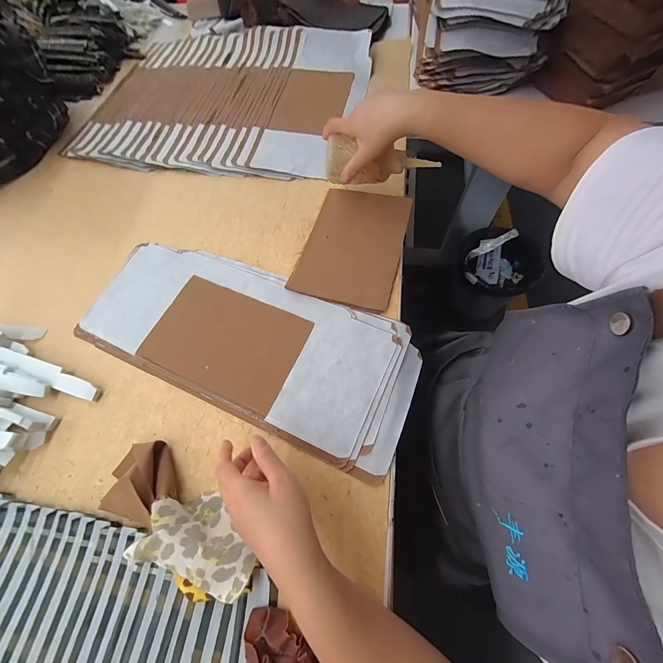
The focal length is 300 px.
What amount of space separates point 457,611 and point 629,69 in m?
0.84

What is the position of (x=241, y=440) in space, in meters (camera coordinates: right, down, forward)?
(-0.105, 0.128, 0.347)

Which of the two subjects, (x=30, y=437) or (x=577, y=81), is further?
(x=577, y=81)

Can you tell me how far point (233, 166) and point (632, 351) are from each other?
583 millimetres

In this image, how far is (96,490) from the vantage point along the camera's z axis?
33.4 cm

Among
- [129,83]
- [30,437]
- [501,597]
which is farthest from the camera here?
[129,83]

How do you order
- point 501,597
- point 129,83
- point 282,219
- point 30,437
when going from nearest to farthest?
point 501,597, point 30,437, point 282,219, point 129,83

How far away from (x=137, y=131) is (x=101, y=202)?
18.2cm

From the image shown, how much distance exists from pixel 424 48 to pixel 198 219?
50.4 cm

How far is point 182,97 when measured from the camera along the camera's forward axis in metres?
0.61

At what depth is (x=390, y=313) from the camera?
39.9cm

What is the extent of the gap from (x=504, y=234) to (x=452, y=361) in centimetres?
76.7

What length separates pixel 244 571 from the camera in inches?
10.95

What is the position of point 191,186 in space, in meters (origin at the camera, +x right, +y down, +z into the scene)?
(-0.248, -0.256, 0.524)

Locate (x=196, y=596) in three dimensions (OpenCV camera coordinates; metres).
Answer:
(-0.126, 0.247, 0.276)

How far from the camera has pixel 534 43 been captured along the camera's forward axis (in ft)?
1.64

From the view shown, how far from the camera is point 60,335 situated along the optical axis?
418 millimetres

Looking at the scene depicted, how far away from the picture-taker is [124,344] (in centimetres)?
40.3

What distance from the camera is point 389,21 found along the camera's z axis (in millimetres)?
714

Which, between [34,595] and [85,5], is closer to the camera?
[34,595]

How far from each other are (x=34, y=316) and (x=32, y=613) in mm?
355

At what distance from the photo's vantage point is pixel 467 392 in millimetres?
402

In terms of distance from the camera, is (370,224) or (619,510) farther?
(370,224)
